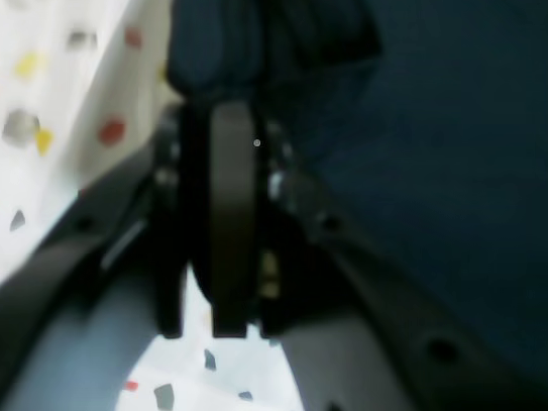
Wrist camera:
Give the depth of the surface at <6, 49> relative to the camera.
18.8 cm

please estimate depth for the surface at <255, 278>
10.0 cm

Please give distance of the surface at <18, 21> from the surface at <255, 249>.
14.9 cm

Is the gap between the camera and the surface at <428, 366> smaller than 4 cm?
No

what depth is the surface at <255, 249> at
9.8 cm

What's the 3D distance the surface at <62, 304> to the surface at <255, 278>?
4.0 cm

